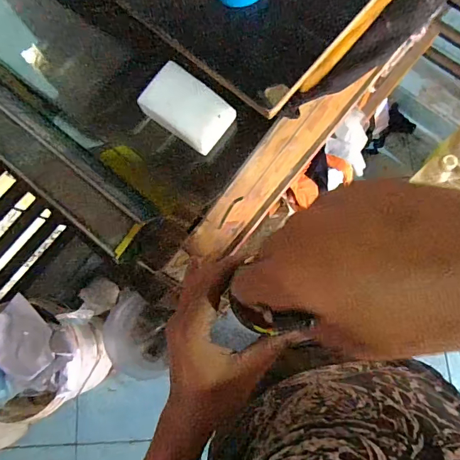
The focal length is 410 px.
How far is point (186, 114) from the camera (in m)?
0.425
